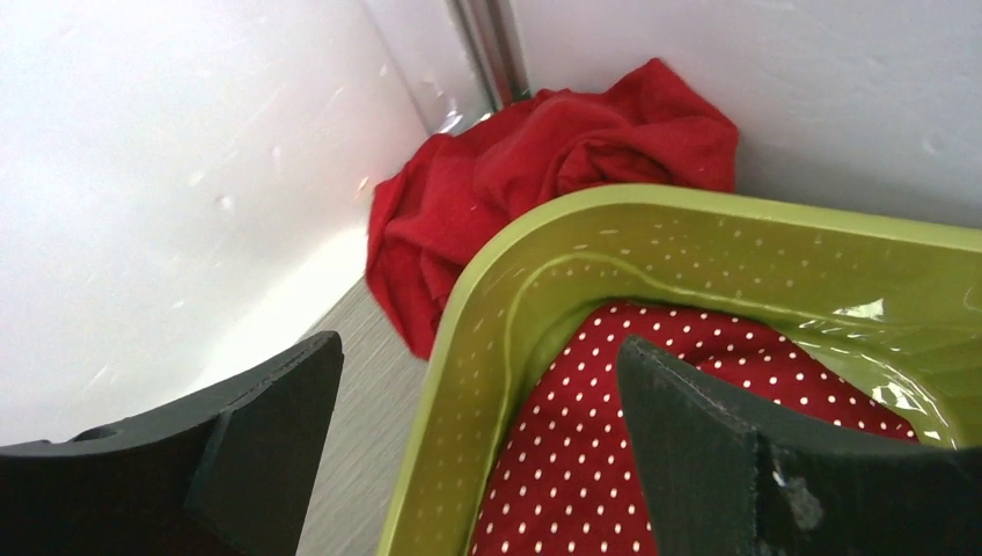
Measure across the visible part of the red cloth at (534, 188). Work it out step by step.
True size ≈ 25.2 cm
Endpoints: (367, 281), (700, 98)
Apparent size = √((700 - 367)² + (281 - 98)²) = 380 px
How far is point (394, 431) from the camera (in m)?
0.37
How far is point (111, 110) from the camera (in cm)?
22.3
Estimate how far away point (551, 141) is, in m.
0.27
